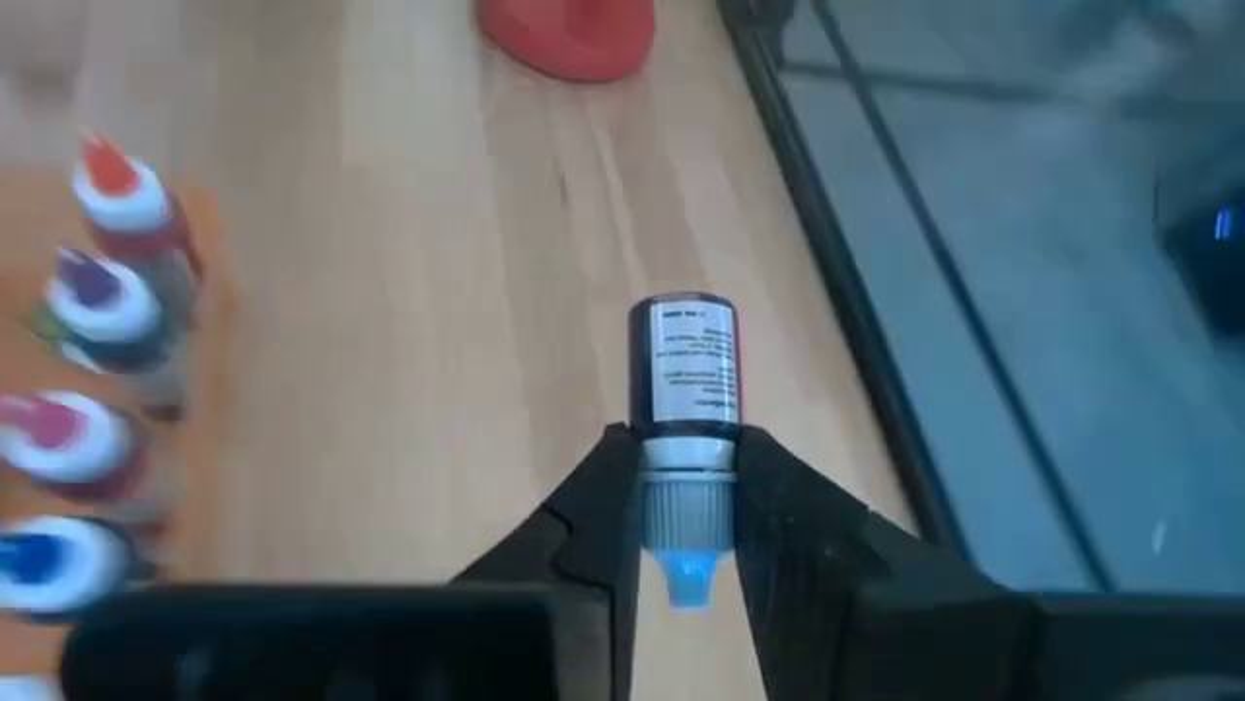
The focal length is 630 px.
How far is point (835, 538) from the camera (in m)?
0.067
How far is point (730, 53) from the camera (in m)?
0.566
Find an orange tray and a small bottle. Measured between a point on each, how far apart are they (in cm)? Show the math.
Orange tray: at (41, 222), depth ≈ 32.3 cm
Small bottle: at (685, 324), depth ≈ 9.9 cm
Offset across the image ≈ 31.5 cm
Depth offset = 32.3 - 9.9 = 22.4 cm
Distance = √(offset across the image² + depth offset²) = √(31.5² + 22.4²) = 38.7 cm
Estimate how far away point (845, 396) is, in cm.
44.1
